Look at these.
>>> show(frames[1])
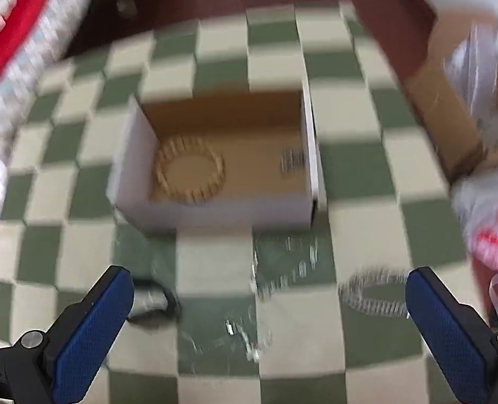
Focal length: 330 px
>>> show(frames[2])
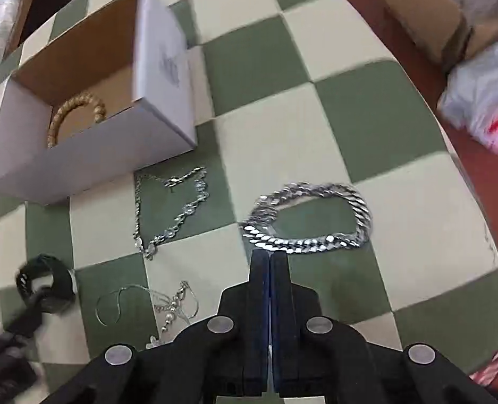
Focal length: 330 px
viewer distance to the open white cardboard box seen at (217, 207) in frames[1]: 26.7 centimetres
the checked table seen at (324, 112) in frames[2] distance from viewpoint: 20.5 centimetres
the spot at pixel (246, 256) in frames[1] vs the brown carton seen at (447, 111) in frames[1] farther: The brown carton seen at (447, 111) in frames[1]
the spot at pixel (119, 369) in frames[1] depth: 27.2 centimetres
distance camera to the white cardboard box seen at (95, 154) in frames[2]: 20.6 centimetres
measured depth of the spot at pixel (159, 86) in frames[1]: 41.1 centimetres
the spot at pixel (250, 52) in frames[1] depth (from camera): 41.6 centimetres
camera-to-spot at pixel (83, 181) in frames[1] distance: 36.5 centimetres
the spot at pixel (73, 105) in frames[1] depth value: 42.3 centimetres
